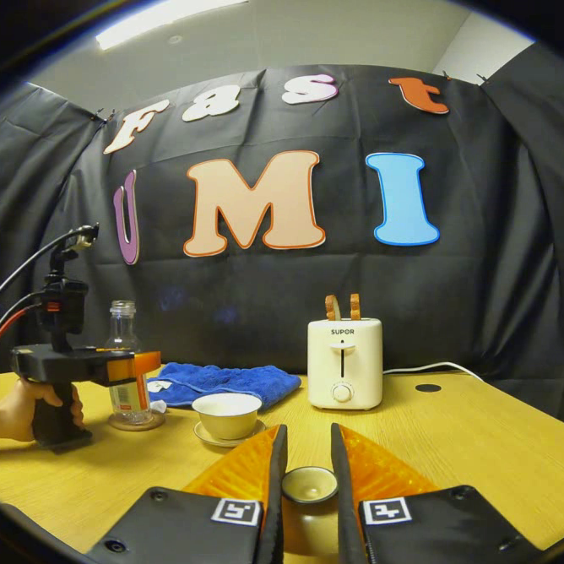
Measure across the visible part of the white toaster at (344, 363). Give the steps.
Real size ≈ 12.5 cm
Edges: (307, 363), (382, 363)
Size in the image = 382 - 307 = 75 px
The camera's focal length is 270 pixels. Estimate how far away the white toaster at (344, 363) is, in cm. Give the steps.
Distance = focal length · real size / size in the image = 270 · 12.5 / 75 = 45.0 cm
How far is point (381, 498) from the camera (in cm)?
6.9
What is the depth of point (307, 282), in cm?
65.6
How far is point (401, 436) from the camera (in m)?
0.315
